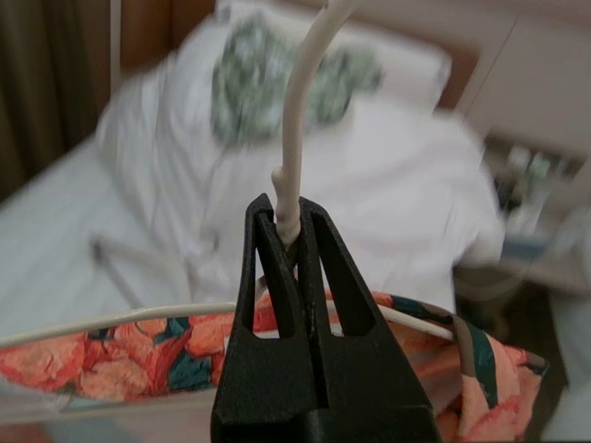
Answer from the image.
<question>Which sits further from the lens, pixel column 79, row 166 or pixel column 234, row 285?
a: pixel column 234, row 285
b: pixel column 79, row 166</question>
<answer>b</answer>
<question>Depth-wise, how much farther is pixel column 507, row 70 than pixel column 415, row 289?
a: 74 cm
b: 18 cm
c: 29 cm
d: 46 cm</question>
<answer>d</answer>
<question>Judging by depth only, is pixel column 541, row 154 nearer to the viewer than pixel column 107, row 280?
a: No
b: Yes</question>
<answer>a</answer>
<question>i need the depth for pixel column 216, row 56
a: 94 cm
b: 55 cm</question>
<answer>a</answer>
